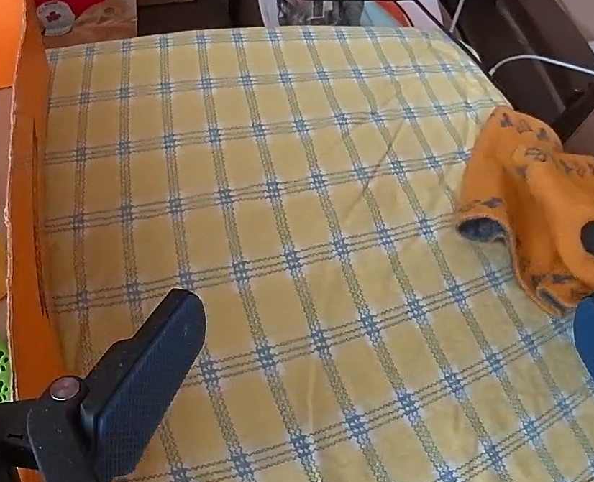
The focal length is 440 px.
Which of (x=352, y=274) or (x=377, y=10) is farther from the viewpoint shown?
(x=377, y=10)

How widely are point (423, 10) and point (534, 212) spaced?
56.7 centimetres

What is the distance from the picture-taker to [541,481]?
0.192 m

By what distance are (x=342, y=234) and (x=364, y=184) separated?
0.133 ft

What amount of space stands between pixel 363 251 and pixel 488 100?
0.625ft

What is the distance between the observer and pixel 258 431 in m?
0.196

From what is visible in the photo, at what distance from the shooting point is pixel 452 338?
0.764 feet

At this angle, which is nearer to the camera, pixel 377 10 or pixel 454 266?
pixel 454 266

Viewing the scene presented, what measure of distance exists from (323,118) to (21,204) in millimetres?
208

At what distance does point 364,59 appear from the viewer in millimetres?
333

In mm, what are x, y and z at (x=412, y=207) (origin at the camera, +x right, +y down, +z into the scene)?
(72, -21, 271)

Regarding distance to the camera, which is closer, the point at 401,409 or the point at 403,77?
the point at 401,409

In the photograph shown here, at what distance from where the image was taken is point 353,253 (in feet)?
0.818

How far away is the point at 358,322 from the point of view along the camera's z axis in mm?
231

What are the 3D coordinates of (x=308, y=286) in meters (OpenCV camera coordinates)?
(0.006, 0.024, 0.236)

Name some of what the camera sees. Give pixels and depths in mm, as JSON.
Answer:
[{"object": "cloth", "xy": [529, 193], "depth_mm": 235}, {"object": "orange fruit box", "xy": [26, 136], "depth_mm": 164}]

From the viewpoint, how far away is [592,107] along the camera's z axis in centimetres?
42.8

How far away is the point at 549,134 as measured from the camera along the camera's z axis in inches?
11.01
